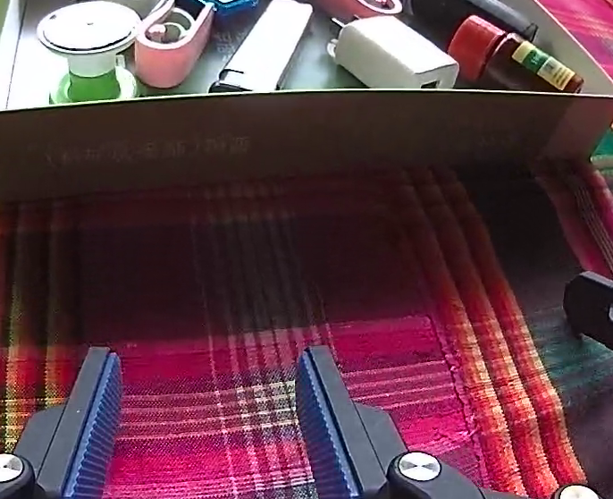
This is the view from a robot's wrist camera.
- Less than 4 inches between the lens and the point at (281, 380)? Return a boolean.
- false
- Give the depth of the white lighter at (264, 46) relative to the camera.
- 8.0 inches
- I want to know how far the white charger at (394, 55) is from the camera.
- 7.8 inches
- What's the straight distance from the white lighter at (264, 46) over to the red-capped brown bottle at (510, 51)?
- 4.0 inches
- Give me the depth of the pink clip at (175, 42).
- 7.9 inches
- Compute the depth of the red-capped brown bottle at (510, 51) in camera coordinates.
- 8.1 inches
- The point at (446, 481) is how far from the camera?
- 3.1 inches
